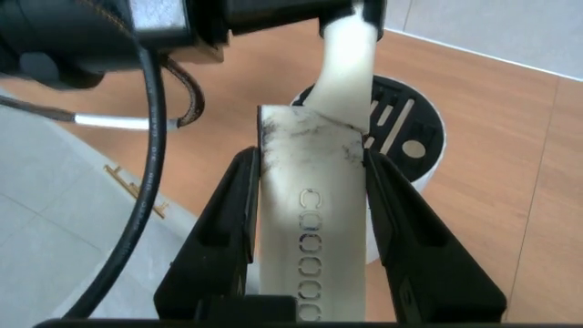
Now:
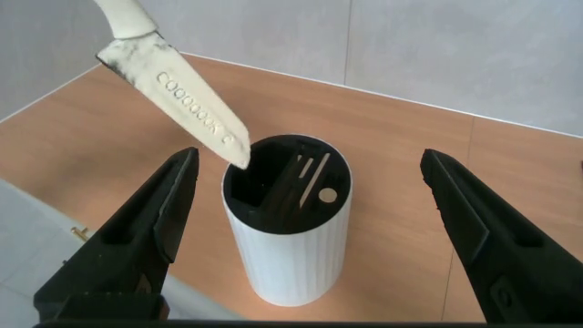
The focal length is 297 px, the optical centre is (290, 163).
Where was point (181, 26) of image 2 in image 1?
out of view
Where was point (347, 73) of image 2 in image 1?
[409, 16]
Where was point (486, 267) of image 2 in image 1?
on the gripper
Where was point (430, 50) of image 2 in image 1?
out of view
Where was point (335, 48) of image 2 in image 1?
out of view
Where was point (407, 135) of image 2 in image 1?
[475, 93]
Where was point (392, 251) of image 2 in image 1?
[454, 220]
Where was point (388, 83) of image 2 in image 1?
[459, 31]
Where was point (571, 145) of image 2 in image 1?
out of view
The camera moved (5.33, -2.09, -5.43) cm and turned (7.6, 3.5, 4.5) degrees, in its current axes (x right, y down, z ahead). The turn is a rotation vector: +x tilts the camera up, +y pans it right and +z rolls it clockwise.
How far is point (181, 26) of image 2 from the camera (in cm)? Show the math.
In image 1: out of view, so can't triangulate
Depth ~ 88.8 cm
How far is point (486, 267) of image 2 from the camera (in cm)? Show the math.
In image 1: it moves with the camera, so can't triangulate
Depth ~ 9.1 cm
